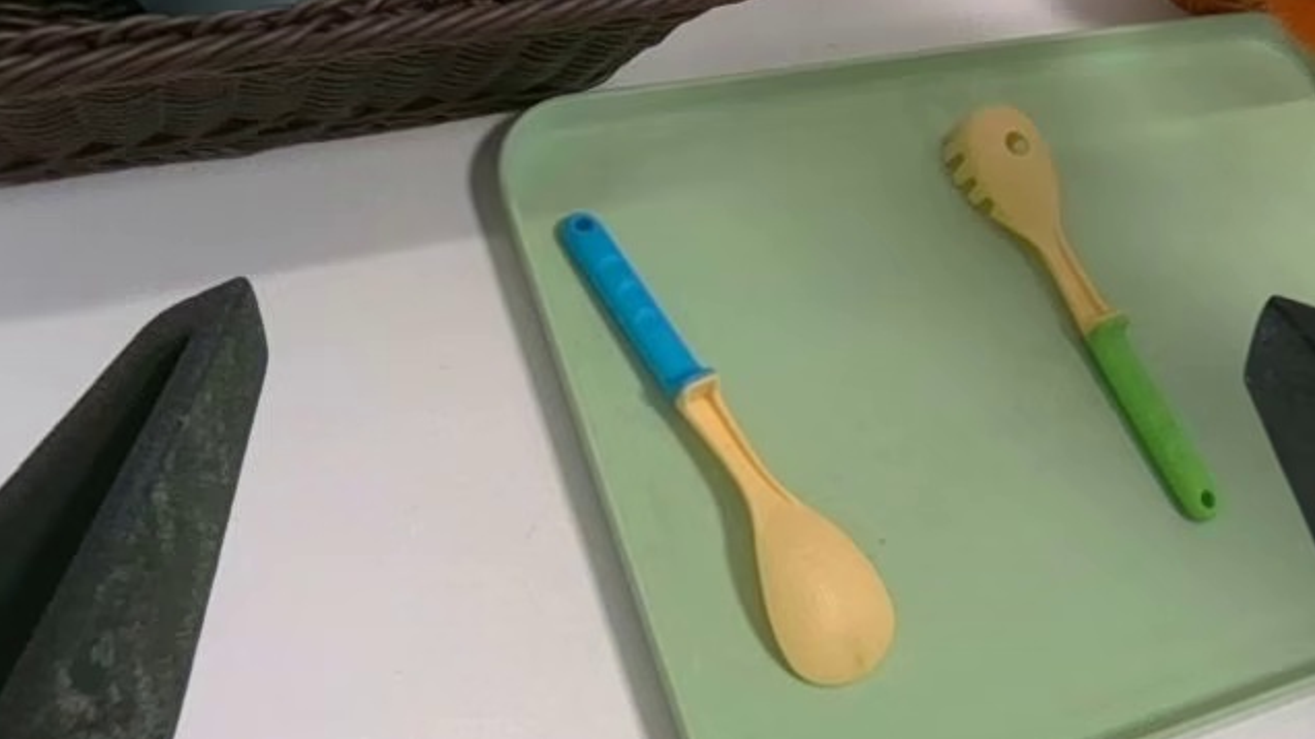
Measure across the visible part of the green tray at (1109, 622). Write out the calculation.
Actual size ≈ 27.2 cm
Edge pixels: (953, 52), (1184, 731)
Size in the image = √((1184 − 953)² + (731 − 52)²) = 717 px
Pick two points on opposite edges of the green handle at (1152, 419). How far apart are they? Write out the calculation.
Actual size ≈ 7.8 cm
Edge pixels: (1101, 322), (1205, 519)
Size in the image = √((1205 − 1101)² + (519 − 322)²) = 223 px
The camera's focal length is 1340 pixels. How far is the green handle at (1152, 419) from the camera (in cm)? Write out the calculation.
Depth = focal length × actual size / size in the image = 1340 × 7.8 / 223 = 46.9 cm
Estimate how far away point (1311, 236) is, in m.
0.54
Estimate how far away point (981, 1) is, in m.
0.57
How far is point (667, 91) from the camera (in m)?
0.49
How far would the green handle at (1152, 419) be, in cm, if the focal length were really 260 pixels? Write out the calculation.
Depth = focal length × actual size / size in the image = 260 × 7.8 / 223 = 9.1 cm
